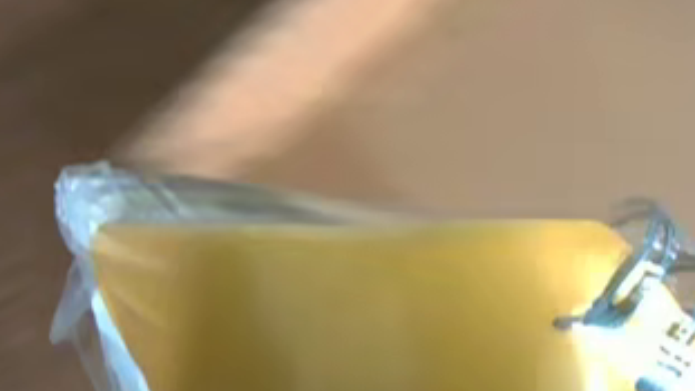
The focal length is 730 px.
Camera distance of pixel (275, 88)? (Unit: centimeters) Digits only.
20.2

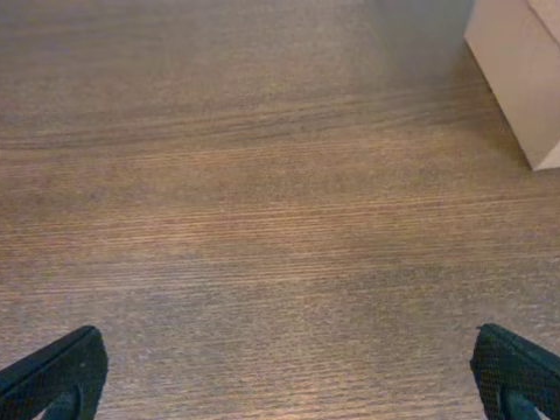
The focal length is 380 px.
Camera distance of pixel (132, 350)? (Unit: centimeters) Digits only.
19.3

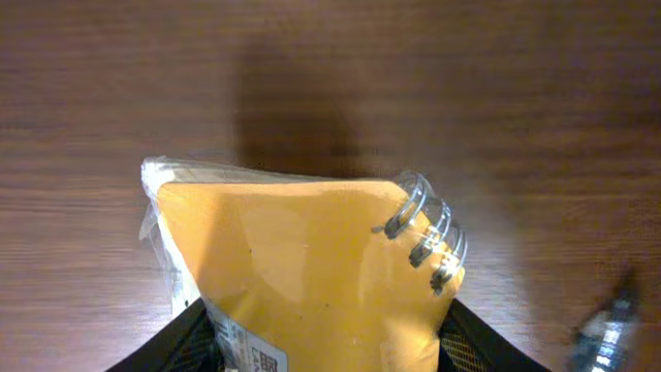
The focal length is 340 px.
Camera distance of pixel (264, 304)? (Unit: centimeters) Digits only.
7.2

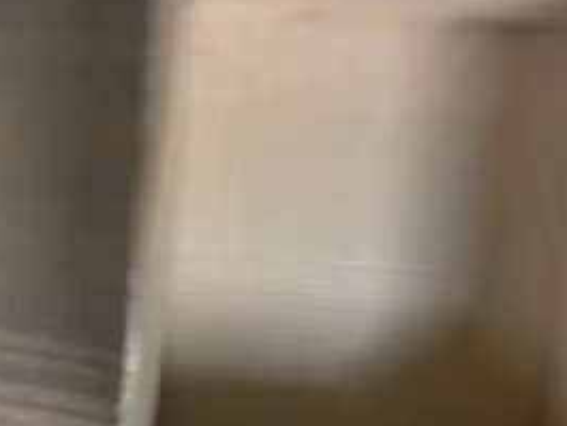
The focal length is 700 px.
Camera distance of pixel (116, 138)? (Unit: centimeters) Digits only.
24.6

